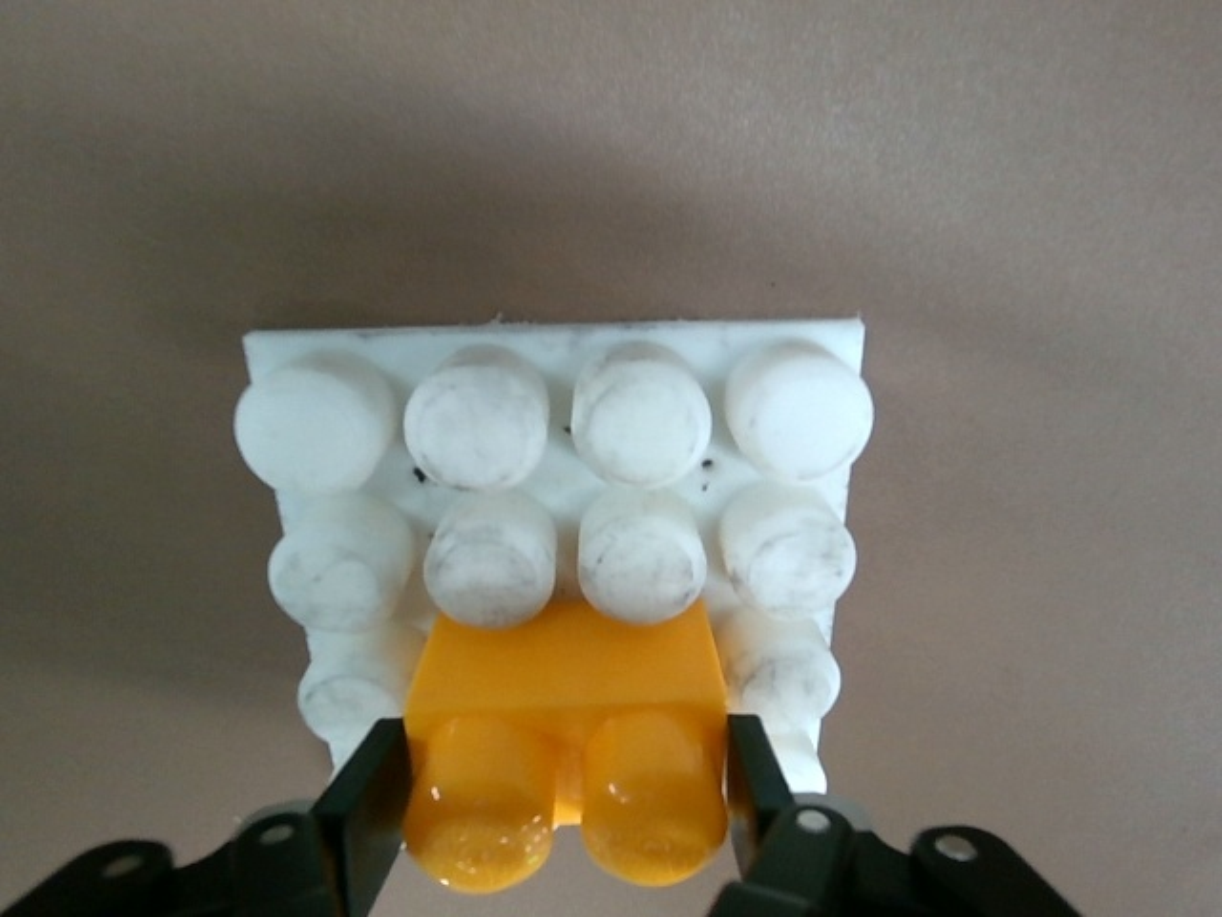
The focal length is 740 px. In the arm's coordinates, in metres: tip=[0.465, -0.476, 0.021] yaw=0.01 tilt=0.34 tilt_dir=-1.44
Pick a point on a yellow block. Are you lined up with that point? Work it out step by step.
Yellow block: pixel (568, 736)
Going straight down, the gripper lands at: (570, 746)
Offset right in the image ~ 0.001 m
Offset up in the image ~ 0.017 m
Image right, in the arm's axes = (cos(yaw), sin(yaw)) = (cos(0.01), sin(0.01)) = (1.000, 0.010)
Image up, in the arm's axes = (-sin(yaw), cos(yaw)) = (-0.010, 1.000)
Move = offset right * image right + offset up * image up = 0.001 * (1.000, 0.010) + 0.017 * (-0.010, 1.000) = (0.001, 0.017) m
New position = tip + move = (0.465, -0.476) + (0.001, 0.017) = (0.466, -0.459) m
Distance to move = sqrt(0.001**2 + 0.017**2) = 0.017 m
Lined up (within 0.02 m)? 0.017 < 0.02, so yes
